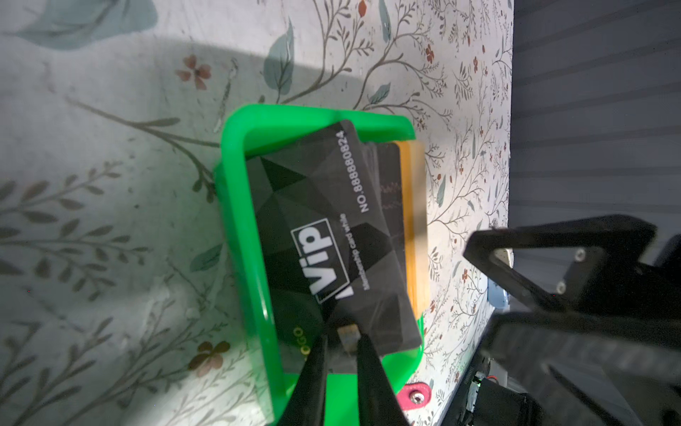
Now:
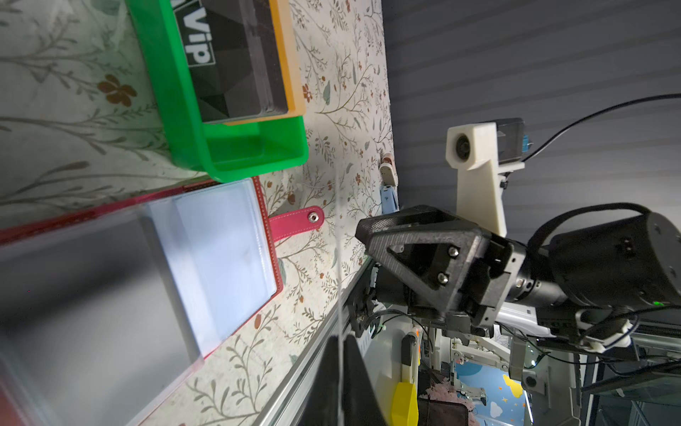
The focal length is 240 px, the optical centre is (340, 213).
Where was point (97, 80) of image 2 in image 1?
[188, 360]
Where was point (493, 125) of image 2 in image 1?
moved
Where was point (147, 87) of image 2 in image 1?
[242, 329]
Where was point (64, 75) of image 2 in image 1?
[153, 379]
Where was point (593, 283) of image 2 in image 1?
moved
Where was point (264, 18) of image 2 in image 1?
[395, 225]
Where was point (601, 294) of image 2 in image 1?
moved
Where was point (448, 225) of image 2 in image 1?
moved
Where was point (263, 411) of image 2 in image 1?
out of view
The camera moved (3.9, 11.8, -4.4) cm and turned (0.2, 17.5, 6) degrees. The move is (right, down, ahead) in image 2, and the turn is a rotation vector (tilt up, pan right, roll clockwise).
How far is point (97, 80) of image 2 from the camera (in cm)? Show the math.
In image 1: (188, 360)
Lens distortion: small, but non-square pixels can throw off triangulation
Estimated depth ≈ 11.3 cm
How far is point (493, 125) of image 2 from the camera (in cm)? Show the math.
In image 1: it moved, so can't triangulate
Estimated depth ≈ 17.3 cm
